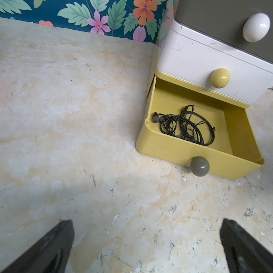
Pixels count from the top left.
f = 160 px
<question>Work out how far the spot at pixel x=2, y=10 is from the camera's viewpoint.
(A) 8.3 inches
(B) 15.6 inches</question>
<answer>(B) 15.6 inches</answer>
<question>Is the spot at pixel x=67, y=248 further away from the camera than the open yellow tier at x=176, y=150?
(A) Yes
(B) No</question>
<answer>(B) No</answer>
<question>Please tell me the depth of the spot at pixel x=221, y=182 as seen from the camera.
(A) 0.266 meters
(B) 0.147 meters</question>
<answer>(A) 0.266 meters</answer>
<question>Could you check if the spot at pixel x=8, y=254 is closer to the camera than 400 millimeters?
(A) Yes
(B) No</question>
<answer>(A) Yes</answer>
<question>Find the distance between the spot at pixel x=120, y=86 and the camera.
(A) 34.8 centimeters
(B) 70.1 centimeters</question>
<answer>(A) 34.8 centimeters</answer>
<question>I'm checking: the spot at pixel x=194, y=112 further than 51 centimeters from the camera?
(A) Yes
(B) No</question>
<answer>(B) No</answer>
